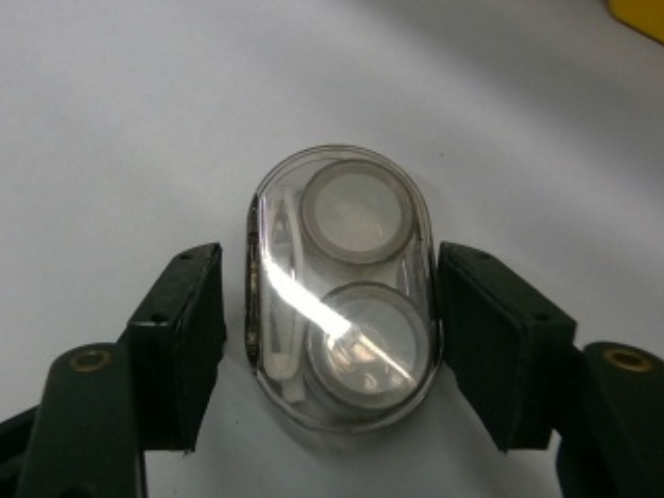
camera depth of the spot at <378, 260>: 0.098 metres
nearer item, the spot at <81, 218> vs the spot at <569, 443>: the spot at <569, 443>
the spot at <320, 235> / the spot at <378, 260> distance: 0.014 metres
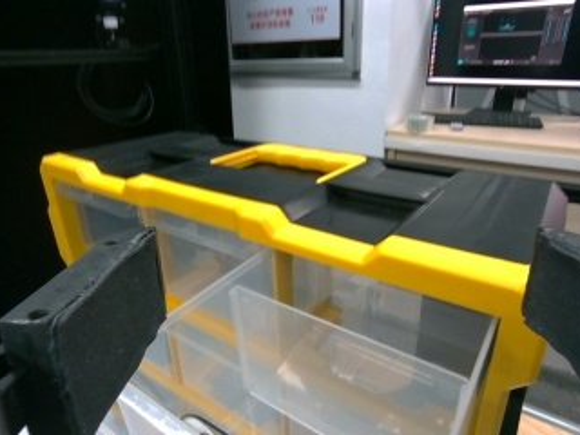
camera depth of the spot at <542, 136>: 1.208 metres
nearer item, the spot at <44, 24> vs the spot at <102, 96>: the spot at <44, 24>
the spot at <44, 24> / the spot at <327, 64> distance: 0.855 metres
